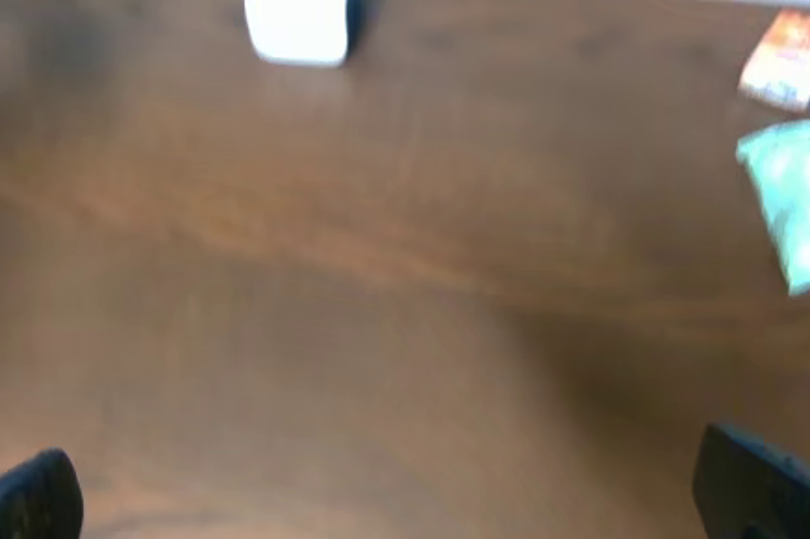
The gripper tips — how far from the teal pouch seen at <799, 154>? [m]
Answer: 0.447 m
